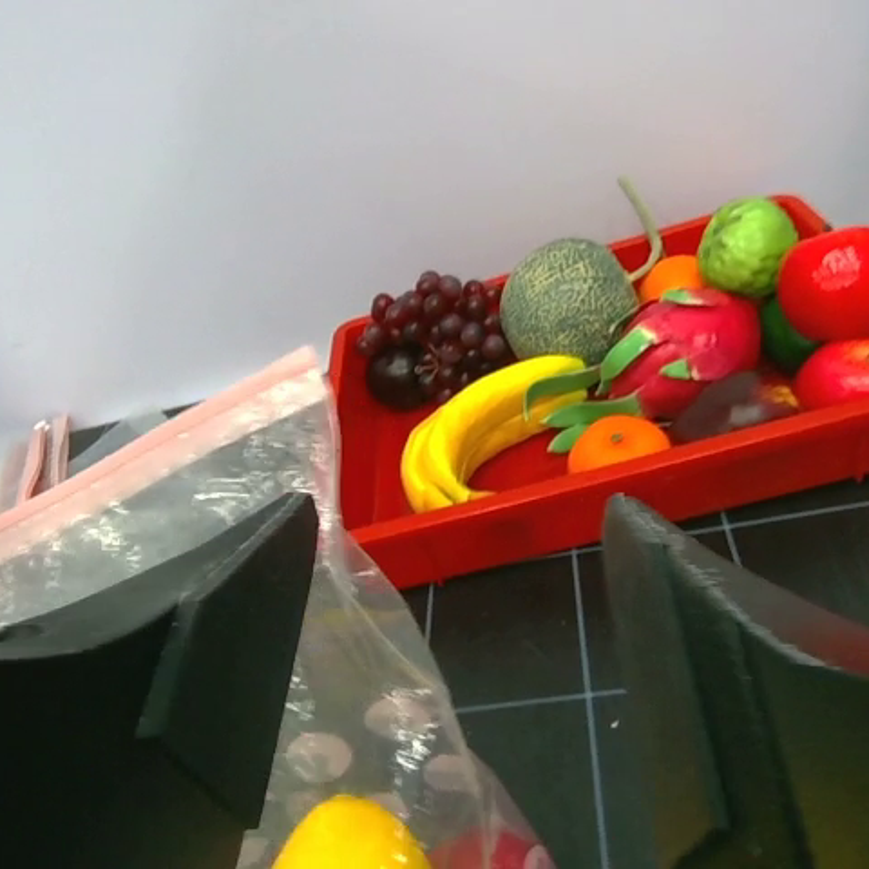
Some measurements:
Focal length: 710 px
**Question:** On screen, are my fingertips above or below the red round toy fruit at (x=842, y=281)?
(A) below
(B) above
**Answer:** (A)

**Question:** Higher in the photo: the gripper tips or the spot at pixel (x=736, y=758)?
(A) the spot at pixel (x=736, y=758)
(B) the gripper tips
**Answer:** (B)

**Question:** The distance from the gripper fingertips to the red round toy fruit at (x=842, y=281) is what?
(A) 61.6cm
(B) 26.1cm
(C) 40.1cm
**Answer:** (C)

